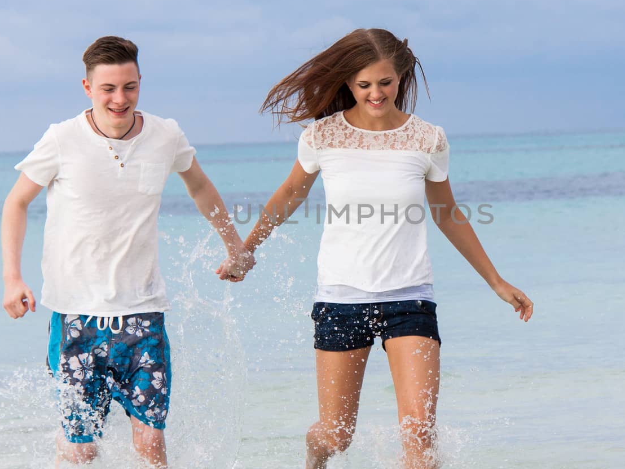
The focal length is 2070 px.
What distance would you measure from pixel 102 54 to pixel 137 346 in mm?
982

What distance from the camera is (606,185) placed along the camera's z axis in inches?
2037

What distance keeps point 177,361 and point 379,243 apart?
162 centimetres

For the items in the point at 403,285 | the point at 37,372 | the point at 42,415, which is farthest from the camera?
the point at 37,372

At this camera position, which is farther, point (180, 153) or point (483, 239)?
point (483, 239)

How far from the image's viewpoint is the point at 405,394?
693cm

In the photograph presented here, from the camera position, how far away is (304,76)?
7442mm

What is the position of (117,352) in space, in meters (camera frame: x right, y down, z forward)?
(-0.65, 0.39, 6.92)

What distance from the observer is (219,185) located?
67140 millimetres

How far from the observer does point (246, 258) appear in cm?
776

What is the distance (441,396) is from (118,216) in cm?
460

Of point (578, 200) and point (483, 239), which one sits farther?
point (578, 200)

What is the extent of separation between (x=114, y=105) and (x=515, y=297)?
5.60 feet

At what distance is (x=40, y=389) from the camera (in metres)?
7.89

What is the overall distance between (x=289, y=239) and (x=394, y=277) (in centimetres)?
211

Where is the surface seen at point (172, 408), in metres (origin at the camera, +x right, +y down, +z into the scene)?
(-0.57, 0.70, 8.39)

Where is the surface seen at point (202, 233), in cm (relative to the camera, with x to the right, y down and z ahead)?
(-174, -1, 3280)

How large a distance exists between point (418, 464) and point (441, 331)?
7532 millimetres

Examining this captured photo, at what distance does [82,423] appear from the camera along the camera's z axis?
23.6 ft

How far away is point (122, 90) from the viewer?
6.88m

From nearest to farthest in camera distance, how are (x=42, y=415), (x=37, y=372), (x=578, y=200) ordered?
(x=42, y=415) < (x=37, y=372) < (x=578, y=200)

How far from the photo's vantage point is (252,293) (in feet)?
57.3

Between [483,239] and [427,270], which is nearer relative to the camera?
[427,270]
